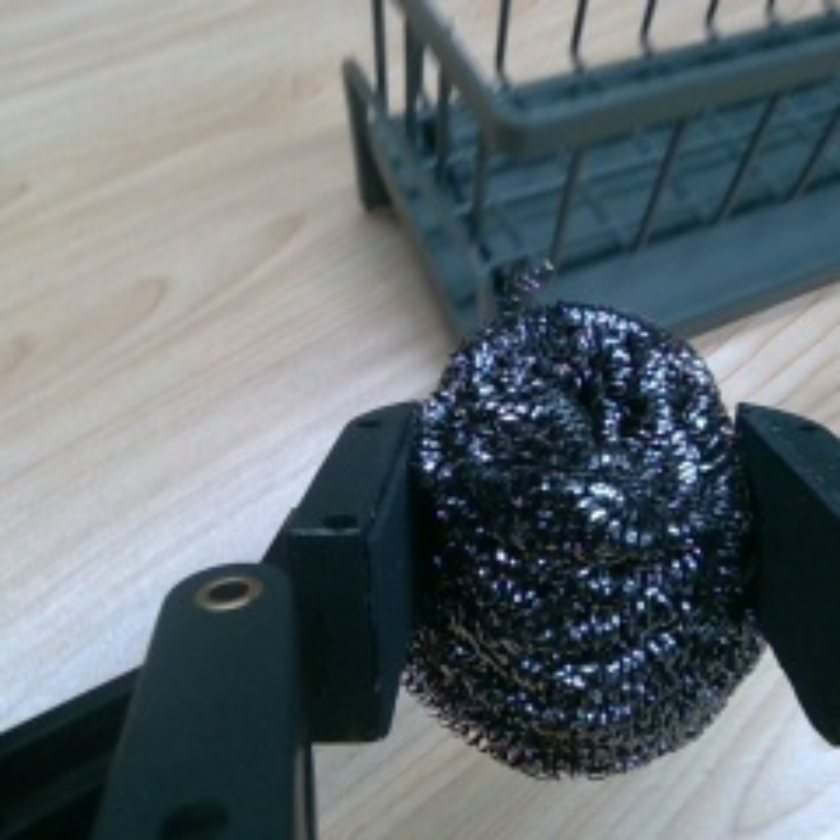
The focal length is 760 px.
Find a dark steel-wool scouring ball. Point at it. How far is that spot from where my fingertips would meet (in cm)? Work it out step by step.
Where the fingertips would meet: pixel (573, 463), depth ≈ 11.2 cm
Dark steel-wool scouring ball: pixel (582, 642), depth ≈ 8.5 cm
Ahead = object depth - fingertip depth = 8.5 - 11.2 = -2.7 cm
Right of the fingertips ≈ -0.2 cm
Down from the fingertips ≈ 1.8 cm
Straight-line distance = √(ahead² + right² + down²) = √((-2.7)² + (-0.2)² + 1.8²) = 3.3 cm
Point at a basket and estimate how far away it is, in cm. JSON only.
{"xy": [516, 141], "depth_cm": 14.1}
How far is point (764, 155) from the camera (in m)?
0.26
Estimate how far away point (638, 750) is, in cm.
8.9
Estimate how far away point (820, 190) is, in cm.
25.9
